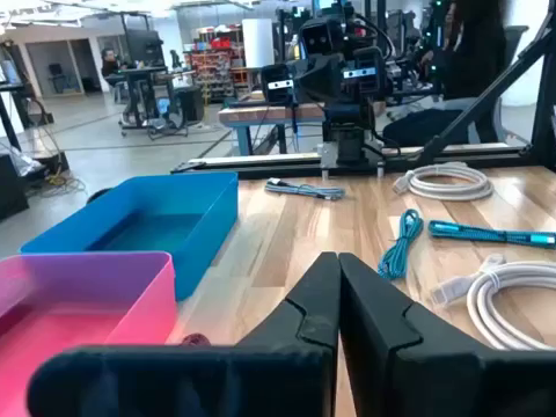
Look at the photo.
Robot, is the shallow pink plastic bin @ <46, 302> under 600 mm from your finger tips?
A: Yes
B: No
A
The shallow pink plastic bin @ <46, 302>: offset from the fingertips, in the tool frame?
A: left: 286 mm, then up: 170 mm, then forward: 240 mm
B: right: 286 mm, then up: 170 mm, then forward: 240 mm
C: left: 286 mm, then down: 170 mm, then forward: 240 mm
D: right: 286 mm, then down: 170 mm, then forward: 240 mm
C
